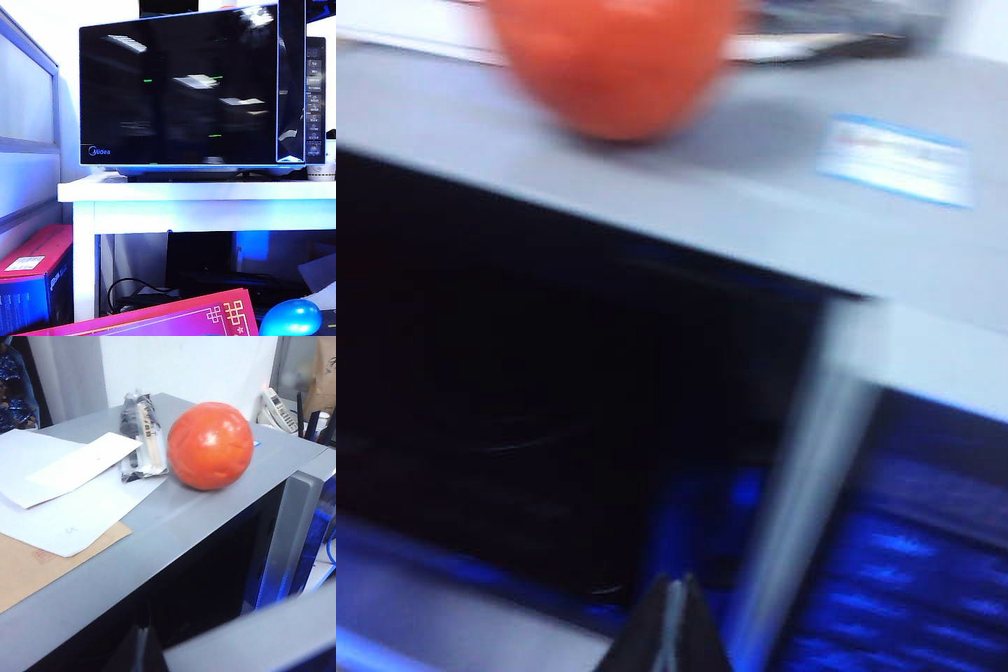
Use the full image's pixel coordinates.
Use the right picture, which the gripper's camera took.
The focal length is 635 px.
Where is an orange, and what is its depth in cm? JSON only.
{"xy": [617, 64], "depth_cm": 15.1}
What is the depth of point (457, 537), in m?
0.311
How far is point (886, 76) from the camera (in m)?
0.294
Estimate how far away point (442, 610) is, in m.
0.314
